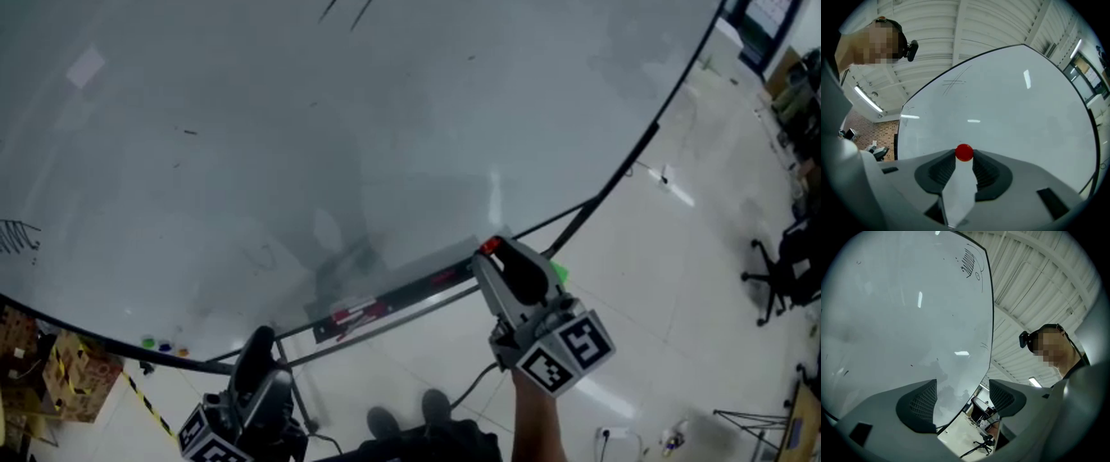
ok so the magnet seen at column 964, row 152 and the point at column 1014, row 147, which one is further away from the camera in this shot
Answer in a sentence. Between the magnet seen at column 964, row 152 and the point at column 1014, row 147, the more distant from the lens is the point at column 1014, row 147.
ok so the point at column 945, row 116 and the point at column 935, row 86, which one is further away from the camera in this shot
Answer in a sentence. Between the point at column 945, row 116 and the point at column 935, row 86, the more distant from the lens is the point at column 935, row 86.
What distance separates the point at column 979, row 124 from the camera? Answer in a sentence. The range from the camera to the point at column 979, row 124 is 21.7 cm.
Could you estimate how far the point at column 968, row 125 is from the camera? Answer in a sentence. The estimated depth of the point at column 968, row 125 from the camera is 23.1 cm.
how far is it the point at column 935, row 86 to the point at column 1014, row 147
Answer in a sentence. The estimated distance from the point at column 1014, row 147 to the point at column 935, row 86 is 48.8 cm.
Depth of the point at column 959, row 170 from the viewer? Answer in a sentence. The distance between the camera and the point at column 959, row 170 comes out to 18.7 cm.
